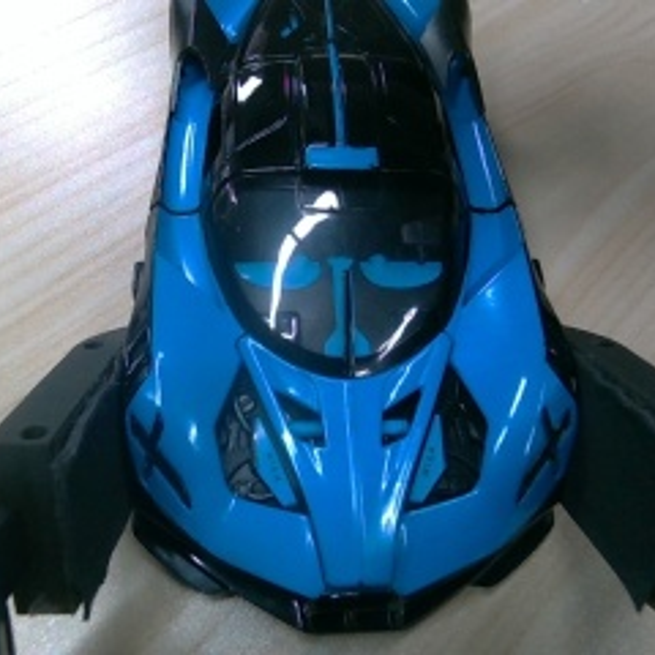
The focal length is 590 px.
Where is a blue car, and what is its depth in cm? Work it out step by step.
Location: (350, 416)
Endpoints: (135, 315), (552, 315)
Size in pixels = 552 − 135 = 417 px
Physical size ≈ 5.8 cm
Depth = focal length × physical size / size in pixels = 590 × 5.8 / 417 = 8.2 cm
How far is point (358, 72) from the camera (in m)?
0.091
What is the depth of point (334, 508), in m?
0.072
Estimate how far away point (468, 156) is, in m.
0.096
